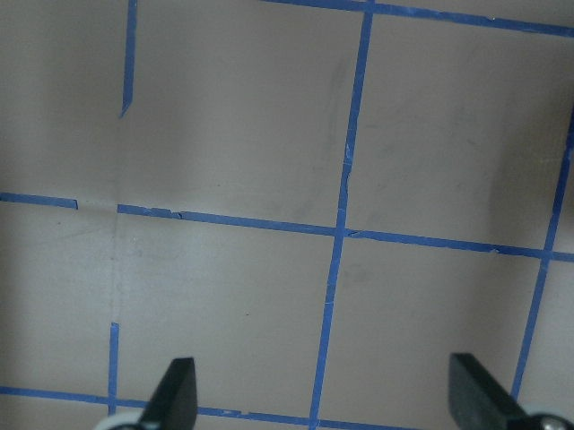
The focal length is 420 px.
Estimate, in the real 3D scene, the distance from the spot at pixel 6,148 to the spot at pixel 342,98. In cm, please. 36.9 centimeters.
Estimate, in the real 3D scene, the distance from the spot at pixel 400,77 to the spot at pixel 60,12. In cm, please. 36.0 centimeters.
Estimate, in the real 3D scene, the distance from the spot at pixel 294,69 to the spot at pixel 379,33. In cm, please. 9.5 centimeters.
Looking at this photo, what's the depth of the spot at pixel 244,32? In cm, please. 43.2 centimeters.
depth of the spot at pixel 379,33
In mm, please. 432 millimeters.
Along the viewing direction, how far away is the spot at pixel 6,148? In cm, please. 45.4 centimeters.
